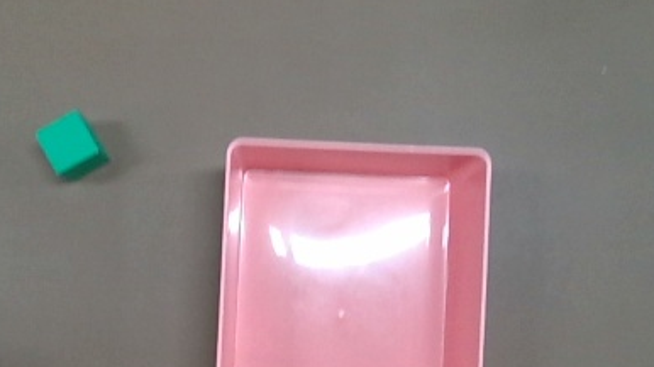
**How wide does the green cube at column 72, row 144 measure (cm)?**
Around 5.4 centimeters across.

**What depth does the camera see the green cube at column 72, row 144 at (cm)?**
Estimated at 65.3 centimeters.

